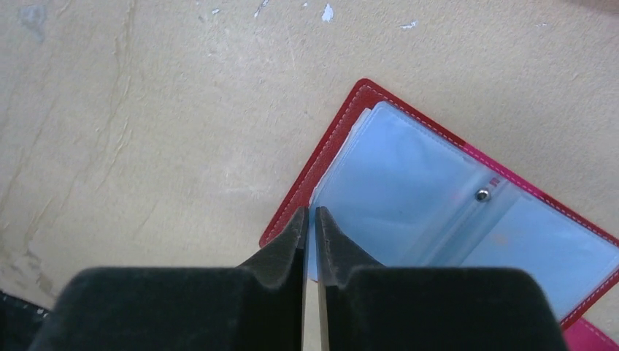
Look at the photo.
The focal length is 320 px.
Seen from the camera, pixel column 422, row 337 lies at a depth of 3.0 centimeters.
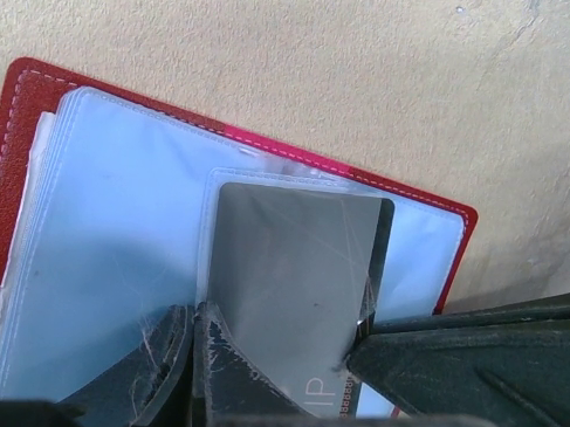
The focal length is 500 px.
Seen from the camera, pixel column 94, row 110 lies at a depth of 12.5 centimeters.
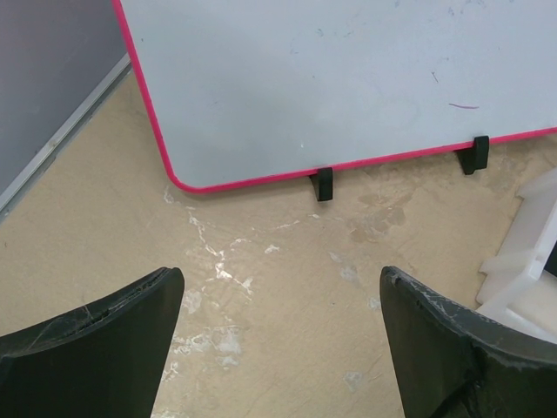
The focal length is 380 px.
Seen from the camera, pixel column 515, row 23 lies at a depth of 28.6 centimeters.
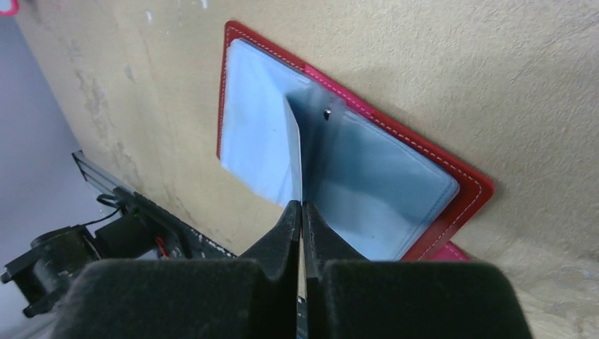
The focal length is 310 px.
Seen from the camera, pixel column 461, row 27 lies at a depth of 10.4 centimeters.
